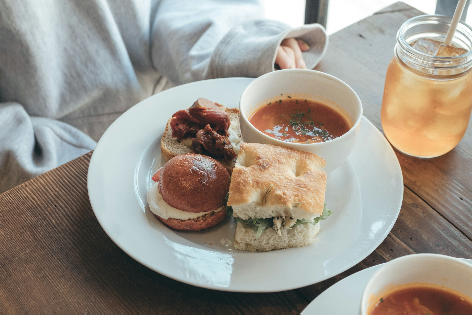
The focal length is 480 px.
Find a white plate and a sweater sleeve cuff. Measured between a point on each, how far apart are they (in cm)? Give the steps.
White plate: at (213, 248), depth: about 37.9 cm
Sweater sleeve cuff: at (262, 48), depth: about 54.1 cm
Offset in the image plane: about 20.1 cm
Depth offset = 54.1 - 37.9 = 16.2 cm
Straight-line distance = sqrt(offset in the image plane^2 + depth offset^2) = sqrt(20.1^2 + 16.2^2) = 25.8 cm
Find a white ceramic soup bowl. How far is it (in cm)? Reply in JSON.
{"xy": [309, 91], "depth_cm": 45.6}
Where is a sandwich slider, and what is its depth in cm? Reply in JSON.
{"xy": [276, 197], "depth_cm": 34.6}
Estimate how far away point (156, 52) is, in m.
0.677
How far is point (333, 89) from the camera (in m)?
0.439
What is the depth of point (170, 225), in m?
0.385
